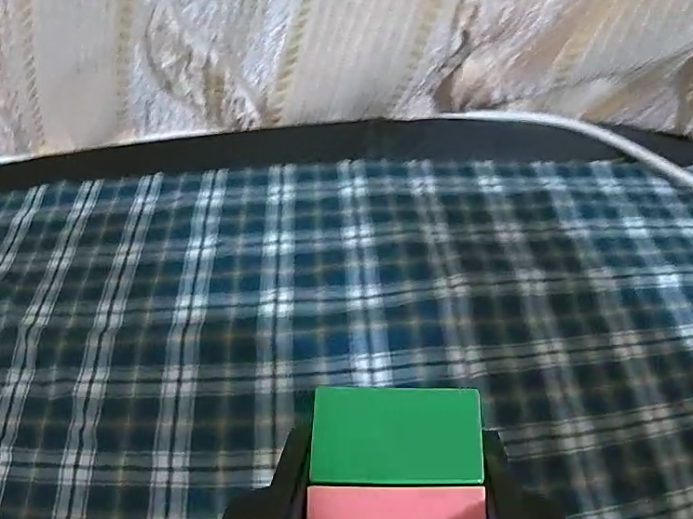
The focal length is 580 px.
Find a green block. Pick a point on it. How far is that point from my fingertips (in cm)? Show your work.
Where the fingertips would meet: at (389, 444), depth ≈ 13.1 cm
Green block: at (370, 435), depth ≈ 10.1 cm
Ahead = object depth - fingertip depth = 10.1 - 13.1 = -3.0 cm
Right of the fingertips ≈ -0.3 cm
Down from the fingertips ≈ -1.0 cm
Straight-line distance = sqrt(ahead^2 + right^2 + down^2) = sqrt((-3.0)^2 + (-0.3)^2 + (-1.0)^2) = 3.2 cm
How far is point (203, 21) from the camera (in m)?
0.275
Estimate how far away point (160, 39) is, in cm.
27.4
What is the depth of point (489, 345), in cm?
23.3
